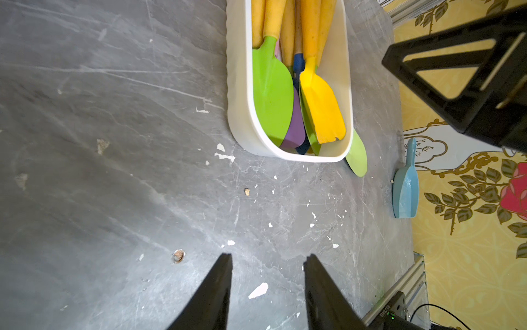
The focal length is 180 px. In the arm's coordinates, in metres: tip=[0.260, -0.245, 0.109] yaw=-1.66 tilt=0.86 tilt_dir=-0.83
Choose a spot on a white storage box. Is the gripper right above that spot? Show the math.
White storage box: at (251, 138)
Where the gripper would land: (198, 228)
Error right in the image ≈ 0.028 m
Error up in the image ≈ 0.077 m
Image right, in the arm's axes = (cos(yaw), sin(yaw)) = (cos(-1.66), sin(-1.66)) = (-0.089, -0.996)
Image up, in the arm's axes = (-sin(yaw), cos(yaw)) = (0.996, -0.089)
Move = error right × image right + error up × image up = 0.028 × (-0.089, -0.996) + 0.077 × (0.996, -0.089) = (0.074, -0.035) m
New position = tip + move = (0.260, -0.245) + (0.074, -0.035) = (0.334, -0.280) m
Length of the move = √(0.074² + (-0.035)²) = 0.082 m
Lined up (within 0.02 m)? 0.082 ≥ 0.02, so no
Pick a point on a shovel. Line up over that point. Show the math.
Shovel: at (271, 77)
Where the gripper would land: (198, 228)
Error right in the image ≈ 0.064 m
Error up in the image ≈ 0.149 m
Image right, in the arm's axes = (cos(yaw), sin(yaw)) = (cos(-1.66), sin(-1.66)) = (-0.089, -0.996)
Image up, in the arm's axes = (-sin(yaw), cos(yaw)) = (0.996, -0.089)
Move = error right × image right + error up × image up = 0.064 × (-0.089, -0.996) + 0.149 × (0.996, -0.089) = (0.143, -0.077) m
New position = tip + move = (0.260, -0.245) + (0.143, -0.077) = (0.403, -0.322) m
Length of the move = √(0.143² + (-0.077)²) = 0.162 m
Already lined up (within 0.02 m)? 0.162 ≥ 0.02, so no
